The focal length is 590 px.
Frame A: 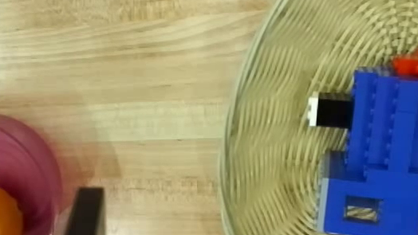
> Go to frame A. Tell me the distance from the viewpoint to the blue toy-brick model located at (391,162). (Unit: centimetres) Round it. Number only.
30
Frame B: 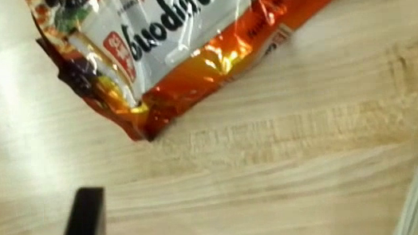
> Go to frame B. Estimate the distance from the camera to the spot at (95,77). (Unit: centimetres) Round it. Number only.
33
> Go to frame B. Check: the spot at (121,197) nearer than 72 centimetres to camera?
yes
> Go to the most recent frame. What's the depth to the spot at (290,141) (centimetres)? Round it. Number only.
34
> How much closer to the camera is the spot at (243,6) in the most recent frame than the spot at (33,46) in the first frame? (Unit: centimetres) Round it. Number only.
9
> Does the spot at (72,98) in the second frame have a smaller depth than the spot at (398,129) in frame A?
no
